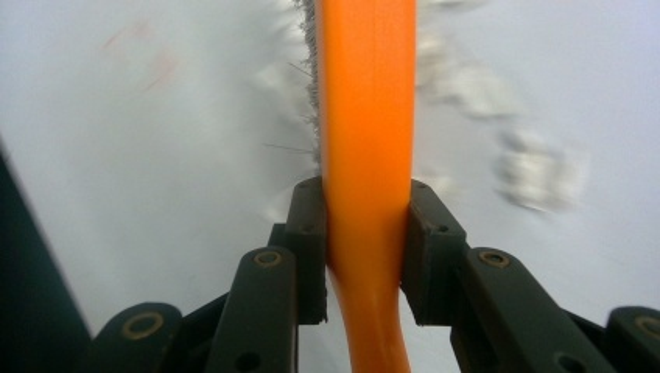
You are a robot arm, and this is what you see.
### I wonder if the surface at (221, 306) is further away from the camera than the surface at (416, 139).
nope

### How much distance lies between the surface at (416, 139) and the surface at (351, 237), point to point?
Straight line: 4.9 inches.

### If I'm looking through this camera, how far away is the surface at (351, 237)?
The camera is 3.4 inches from the surface at (351, 237).

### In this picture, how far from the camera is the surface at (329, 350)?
Roughly 7.1 inches from the viewpoint.

